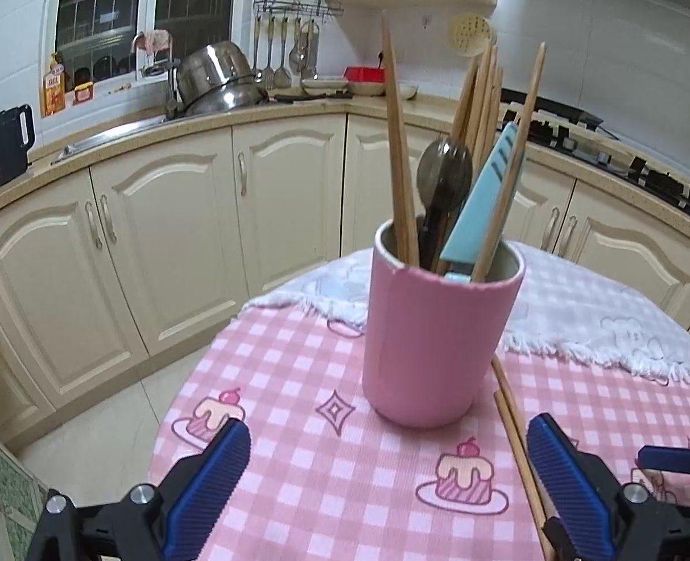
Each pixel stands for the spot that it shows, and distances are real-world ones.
Query: From the spot at pixel 606,392, how far is the spot at pixel 656,489?
Result: 96 mm
Query: The spot at pixel 543,432 nearer to the lens than the spot at pixel 252,315?
Result: Yes
Query: Compared with the spot at pixel 315,292, is the spot at pixel 606,392 farther from the camera?
Result: No
Query: quick q: the spot at pixel 574,521 under 20 mm from the cam?
Result: No
Query: Please give distance of the spot at pixel 430,367 from the spot at pixel 315,292.
Result: 166 mm
